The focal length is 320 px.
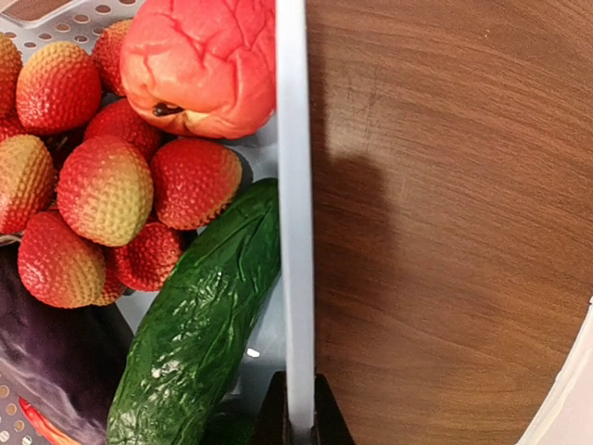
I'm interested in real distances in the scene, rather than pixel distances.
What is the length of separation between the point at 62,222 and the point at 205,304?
0.181 ft

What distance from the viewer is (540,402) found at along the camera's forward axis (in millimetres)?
139

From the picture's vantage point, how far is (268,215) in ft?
0.34

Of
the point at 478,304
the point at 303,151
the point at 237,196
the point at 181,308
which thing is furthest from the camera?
the point at 478,304

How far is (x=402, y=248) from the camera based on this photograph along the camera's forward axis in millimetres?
139

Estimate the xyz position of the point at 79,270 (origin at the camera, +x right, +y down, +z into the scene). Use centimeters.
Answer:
(-7.0, 1.6, 8.1)

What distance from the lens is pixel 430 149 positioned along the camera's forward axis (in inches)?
5.24

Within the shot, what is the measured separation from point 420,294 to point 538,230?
73 millimetres

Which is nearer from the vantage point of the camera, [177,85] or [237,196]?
[177,85]

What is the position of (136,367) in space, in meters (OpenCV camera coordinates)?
(-0.051, 0.046, 0.081)

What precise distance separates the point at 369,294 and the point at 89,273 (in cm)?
11.7

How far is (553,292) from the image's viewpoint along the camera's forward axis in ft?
0.43

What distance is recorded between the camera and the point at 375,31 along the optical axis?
0.13 metres

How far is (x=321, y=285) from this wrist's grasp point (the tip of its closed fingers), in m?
0.06

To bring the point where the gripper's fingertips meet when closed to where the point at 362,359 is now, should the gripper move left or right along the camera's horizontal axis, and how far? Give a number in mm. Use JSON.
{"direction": "right", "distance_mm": 29}

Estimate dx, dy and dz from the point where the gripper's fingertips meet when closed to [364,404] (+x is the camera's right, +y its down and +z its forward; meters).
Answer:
(0.033, 0.046, 0.057)

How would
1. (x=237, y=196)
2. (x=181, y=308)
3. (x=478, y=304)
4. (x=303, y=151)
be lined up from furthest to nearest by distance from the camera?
(x=478, y=304) > (x=237, y=196) > (x=181, y=308) > (x=303, y=151)

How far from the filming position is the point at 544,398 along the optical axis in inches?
5.46

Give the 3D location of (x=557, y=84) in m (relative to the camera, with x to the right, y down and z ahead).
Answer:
(0.140, -0.074, 0.120)

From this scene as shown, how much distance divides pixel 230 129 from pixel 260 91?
16mm

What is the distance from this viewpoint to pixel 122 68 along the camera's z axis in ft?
0.25

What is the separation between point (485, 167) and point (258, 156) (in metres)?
0.10

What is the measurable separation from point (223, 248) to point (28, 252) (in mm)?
66

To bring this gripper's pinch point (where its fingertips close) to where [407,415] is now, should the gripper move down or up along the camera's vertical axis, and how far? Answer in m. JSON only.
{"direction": "down", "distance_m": 0.056}

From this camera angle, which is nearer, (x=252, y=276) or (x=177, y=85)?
(x=177, y=85)

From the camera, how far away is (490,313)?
0.14 m
